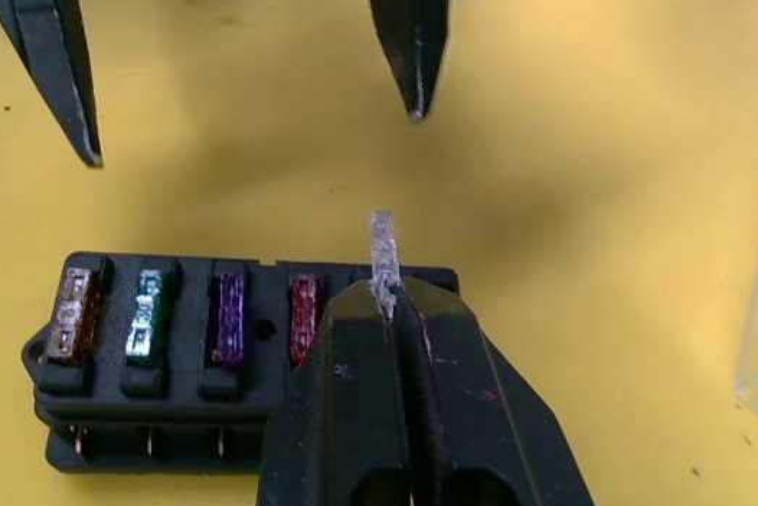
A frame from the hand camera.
Query: Hit the green fuse at pixel (152,314) sideways toward the farthest side edge of the frame. Which way is that, right or left?
A) left B) right
Result: B)
Query: If a cover slid in from the right edge of the image, would the green fuse at pixel (152,314) be hidden before or after the red fuse at pixel (304,286)?
A) before B) after
Result: B)
Query: To push the purple fuse at pixel (228,355) off the nearer of the photo's left and right edges, which side of it do I poke, left or right?
A) right B) left
Result: A)
